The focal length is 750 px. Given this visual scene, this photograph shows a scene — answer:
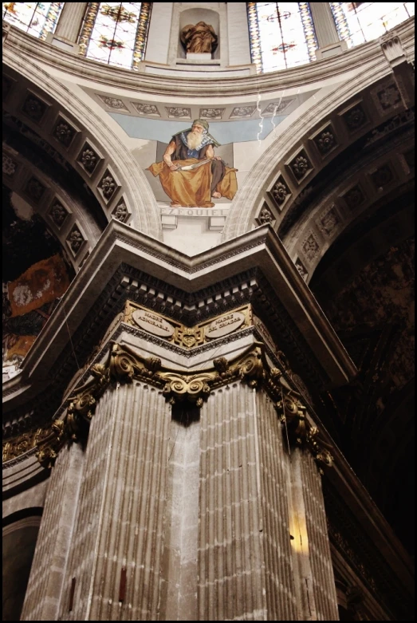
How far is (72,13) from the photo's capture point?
565 inches

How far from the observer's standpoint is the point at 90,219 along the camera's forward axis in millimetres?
12070

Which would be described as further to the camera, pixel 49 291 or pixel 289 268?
pixel 49 291

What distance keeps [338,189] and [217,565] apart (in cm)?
719

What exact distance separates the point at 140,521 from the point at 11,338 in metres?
7.04

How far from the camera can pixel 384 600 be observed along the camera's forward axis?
13867mm

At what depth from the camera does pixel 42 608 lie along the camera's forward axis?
285 inches

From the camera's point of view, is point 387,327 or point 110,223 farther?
point 387,327

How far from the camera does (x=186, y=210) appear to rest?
11047 mm

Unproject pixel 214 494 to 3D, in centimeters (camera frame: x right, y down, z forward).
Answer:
(6, 182, 750)

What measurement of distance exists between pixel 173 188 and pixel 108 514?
5.80 metres

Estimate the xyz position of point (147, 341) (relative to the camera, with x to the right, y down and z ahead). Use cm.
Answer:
(-71, 36, 880)

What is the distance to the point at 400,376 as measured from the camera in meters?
15.5

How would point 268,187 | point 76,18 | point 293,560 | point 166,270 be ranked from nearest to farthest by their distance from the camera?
1. point 293,560
2. point 166,270
3. point 268,187
4. point 76,18

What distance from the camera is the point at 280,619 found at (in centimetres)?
664

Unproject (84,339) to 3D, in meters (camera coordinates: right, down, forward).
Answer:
(-1.61, 0.36, 9.73)

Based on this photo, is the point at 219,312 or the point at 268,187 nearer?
the point at 219,312

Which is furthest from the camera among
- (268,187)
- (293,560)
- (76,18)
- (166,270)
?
(76,18)

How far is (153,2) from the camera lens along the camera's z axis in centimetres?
1538

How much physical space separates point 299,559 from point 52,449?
3290mm

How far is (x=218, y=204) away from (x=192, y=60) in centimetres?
423

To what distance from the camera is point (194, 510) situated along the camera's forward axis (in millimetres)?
7578

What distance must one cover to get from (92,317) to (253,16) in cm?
855
